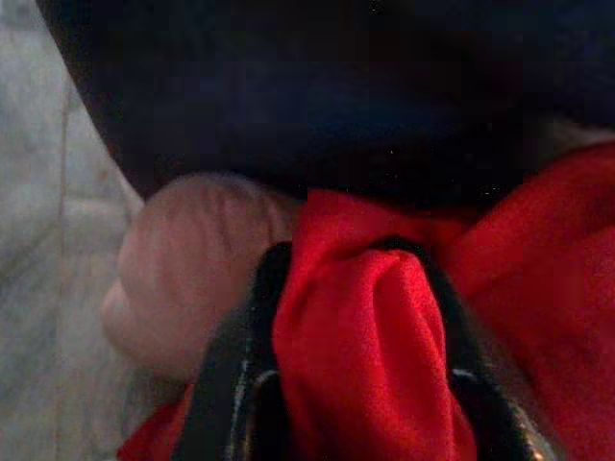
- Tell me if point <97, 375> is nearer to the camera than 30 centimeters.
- Nope.
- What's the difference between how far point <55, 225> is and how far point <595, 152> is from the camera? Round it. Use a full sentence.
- Point <55, 225> sits deeper in the scene than point <595, 152>, by 40 centimeters.
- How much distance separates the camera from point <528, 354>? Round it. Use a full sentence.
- Measured from the camera, point <528, 354> is 8 centimeters away.
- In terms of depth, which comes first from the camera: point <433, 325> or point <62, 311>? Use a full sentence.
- Between point <62, 311> and point <433, 325>, the nearer to the camera turns out to be point <433, 325>.
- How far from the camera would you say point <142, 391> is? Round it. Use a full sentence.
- The estimated depth of point <142, 391> from the camera is 48 centimeters.
